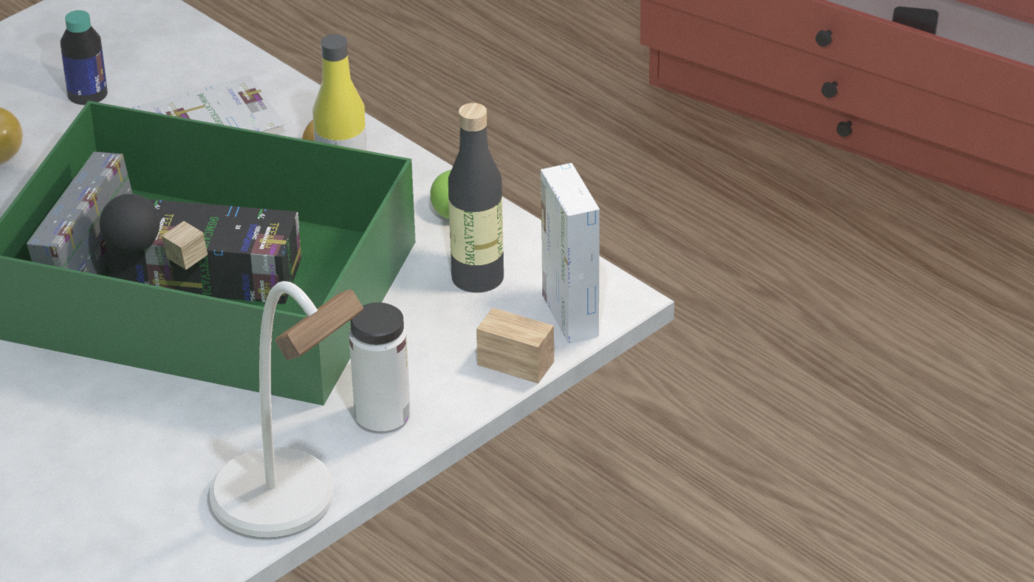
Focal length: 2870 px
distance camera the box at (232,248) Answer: about 3.20 metres
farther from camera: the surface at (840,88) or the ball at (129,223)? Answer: the surface at (840,88)
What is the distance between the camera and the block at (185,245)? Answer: about 3.16 metres
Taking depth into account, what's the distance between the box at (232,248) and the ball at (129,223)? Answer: about 0.12 metres
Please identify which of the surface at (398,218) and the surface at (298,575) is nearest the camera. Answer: the surface at (398,218)
